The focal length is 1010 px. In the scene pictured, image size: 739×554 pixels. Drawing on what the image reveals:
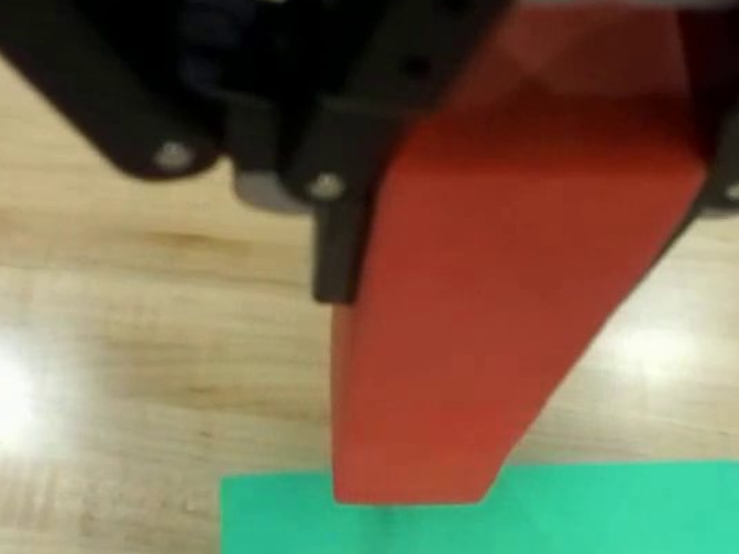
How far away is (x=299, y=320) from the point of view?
1.082ft

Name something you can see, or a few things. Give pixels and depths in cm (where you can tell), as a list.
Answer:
- green arch (559,532): 24.4 cm
- red block (474,330)

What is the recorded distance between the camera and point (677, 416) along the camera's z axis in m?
0.33

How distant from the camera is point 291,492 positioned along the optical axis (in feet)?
0.80

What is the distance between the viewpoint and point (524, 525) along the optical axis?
0.24 m
